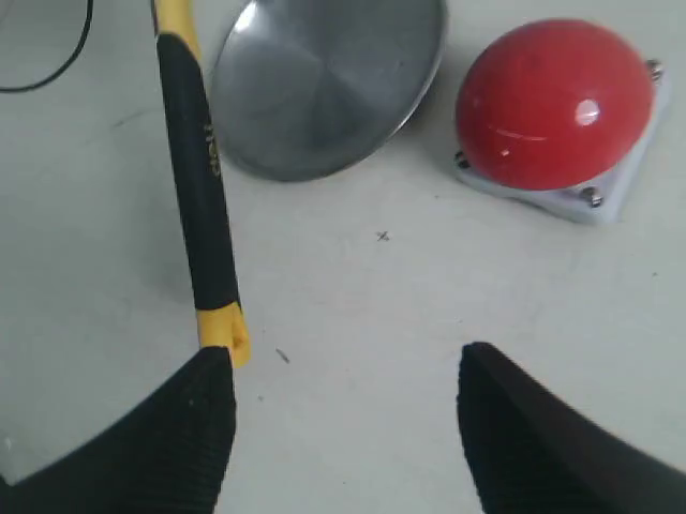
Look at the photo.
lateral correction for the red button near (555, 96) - Right.
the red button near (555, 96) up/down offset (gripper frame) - Up 4.9 cm.
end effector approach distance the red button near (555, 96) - 14.1 cm.
